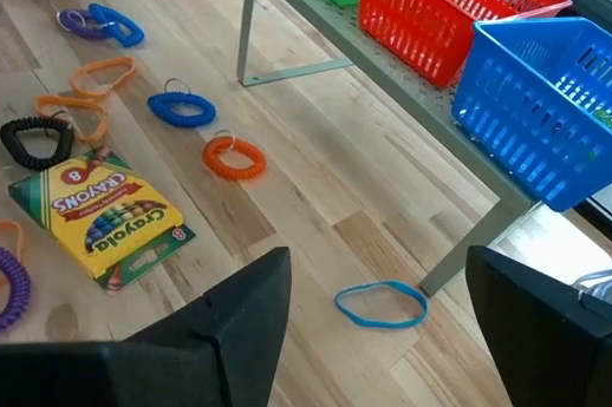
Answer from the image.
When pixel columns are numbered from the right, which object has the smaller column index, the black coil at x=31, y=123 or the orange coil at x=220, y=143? the orange coil
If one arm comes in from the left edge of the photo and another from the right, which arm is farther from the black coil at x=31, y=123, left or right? right
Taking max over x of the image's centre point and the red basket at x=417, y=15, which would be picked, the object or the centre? the object
